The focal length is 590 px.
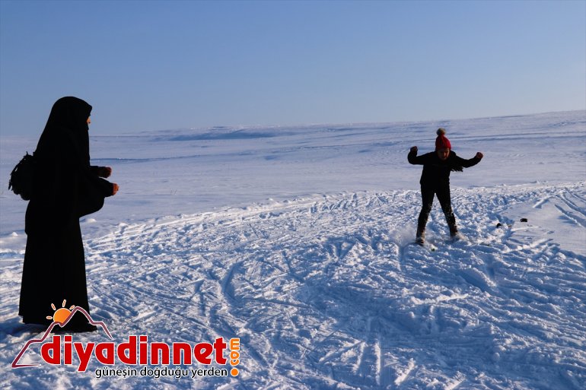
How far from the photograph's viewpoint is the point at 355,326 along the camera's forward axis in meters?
4.95

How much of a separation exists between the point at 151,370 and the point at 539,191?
1131 cm

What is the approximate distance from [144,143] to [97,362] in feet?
150

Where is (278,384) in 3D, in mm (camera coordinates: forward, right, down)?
(3750, -89, 1201)

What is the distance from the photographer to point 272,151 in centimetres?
3428

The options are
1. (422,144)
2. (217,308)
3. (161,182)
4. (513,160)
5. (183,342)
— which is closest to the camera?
(183,342)

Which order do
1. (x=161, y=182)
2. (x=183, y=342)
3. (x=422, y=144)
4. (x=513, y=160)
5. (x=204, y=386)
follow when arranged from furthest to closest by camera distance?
(x=422, y=144)
(x=513, y=160)
(x=161, y=182)
(x=183, y=342)
(x=204, y=386)

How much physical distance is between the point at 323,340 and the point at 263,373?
2.58 ft

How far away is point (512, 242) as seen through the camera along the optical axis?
7957 mm

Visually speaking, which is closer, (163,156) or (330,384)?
(330,384)

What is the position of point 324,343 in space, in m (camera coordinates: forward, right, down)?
(4.53, 0.24, 1.14)

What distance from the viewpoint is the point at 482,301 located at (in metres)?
5.49

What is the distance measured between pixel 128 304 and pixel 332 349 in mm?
2219

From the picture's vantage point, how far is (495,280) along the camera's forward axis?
625cm

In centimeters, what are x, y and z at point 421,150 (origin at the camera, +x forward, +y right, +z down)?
(2767, 603, -206)

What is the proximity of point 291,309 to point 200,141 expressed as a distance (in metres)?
43.6

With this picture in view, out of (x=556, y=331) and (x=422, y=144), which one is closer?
(x=556, y=331)

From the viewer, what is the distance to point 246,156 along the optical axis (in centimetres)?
3219

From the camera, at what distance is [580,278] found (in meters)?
6.11

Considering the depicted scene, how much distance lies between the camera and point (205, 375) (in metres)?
3.91

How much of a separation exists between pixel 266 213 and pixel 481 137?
84.8ft

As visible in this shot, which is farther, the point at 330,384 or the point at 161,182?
the point at 161,182

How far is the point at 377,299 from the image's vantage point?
5637mm
